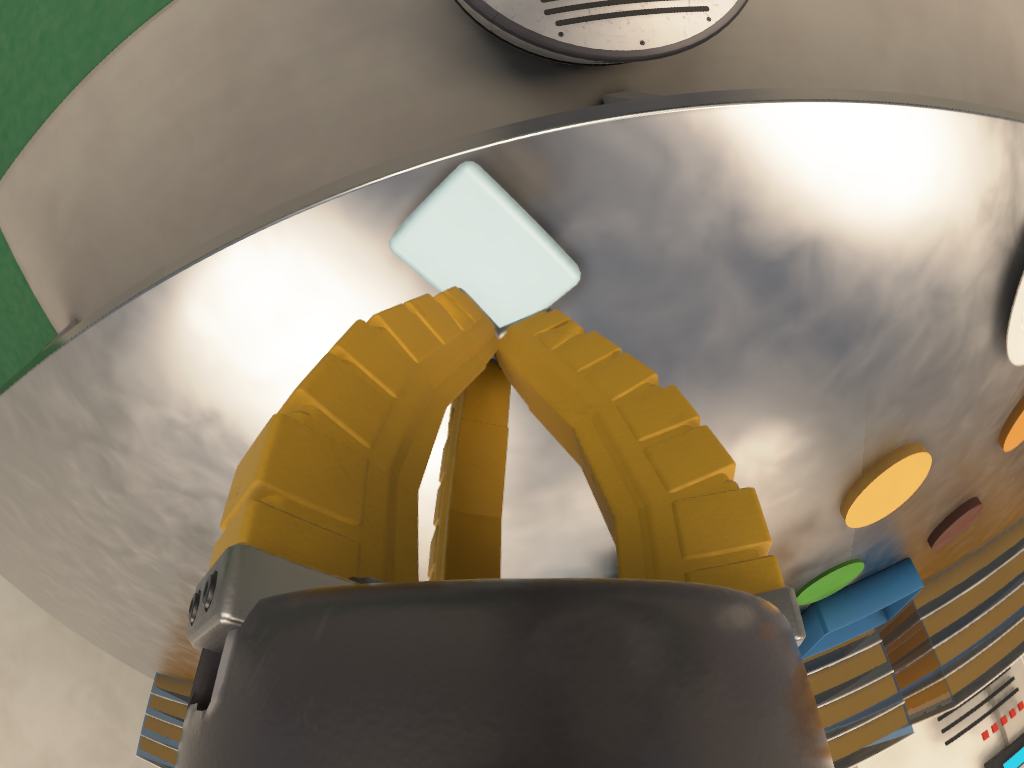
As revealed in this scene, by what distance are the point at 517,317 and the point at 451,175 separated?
6.7 cm

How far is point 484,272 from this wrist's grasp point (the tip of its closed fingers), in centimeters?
5.7

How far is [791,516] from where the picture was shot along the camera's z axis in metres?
0.340

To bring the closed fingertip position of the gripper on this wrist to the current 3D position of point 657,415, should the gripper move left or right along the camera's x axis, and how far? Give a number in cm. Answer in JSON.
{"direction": "right", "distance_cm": 3.5}

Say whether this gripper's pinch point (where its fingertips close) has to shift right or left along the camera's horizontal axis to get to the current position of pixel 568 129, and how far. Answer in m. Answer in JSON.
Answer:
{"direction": "right", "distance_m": 0.028}

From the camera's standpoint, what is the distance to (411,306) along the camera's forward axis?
0.315ft

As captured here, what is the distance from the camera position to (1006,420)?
0.296 m

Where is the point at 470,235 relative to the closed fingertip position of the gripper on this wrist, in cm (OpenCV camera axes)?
(-1.0, -4.8, 3.4)

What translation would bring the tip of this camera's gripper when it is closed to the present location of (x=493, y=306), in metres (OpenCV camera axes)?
(-0.002, -0.023, 0.055)

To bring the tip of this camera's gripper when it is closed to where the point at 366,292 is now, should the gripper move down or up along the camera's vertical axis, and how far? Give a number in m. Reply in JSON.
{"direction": "up", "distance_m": 0.032}

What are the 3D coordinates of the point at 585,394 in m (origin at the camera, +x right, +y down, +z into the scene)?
(0.016, 0.002, 0.097)

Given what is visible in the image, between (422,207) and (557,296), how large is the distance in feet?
0.221

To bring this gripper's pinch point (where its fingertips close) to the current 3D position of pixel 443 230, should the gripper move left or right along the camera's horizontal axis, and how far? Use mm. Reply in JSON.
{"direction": "left", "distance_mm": 21}

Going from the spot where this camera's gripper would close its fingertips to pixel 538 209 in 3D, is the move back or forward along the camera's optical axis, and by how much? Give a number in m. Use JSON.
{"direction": "forward", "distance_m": 0.042}

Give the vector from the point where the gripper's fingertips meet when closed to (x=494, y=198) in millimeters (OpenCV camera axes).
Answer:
(-1, -60, 26)

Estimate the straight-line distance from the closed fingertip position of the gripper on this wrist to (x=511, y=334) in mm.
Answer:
13

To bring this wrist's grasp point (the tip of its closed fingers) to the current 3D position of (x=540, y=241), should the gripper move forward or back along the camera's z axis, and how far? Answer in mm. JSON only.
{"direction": "forward", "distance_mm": 38}

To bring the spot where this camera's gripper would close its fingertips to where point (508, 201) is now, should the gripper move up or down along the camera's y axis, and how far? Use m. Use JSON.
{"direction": "up", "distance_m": 0.060}

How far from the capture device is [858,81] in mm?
718

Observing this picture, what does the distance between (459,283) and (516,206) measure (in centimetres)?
4.0
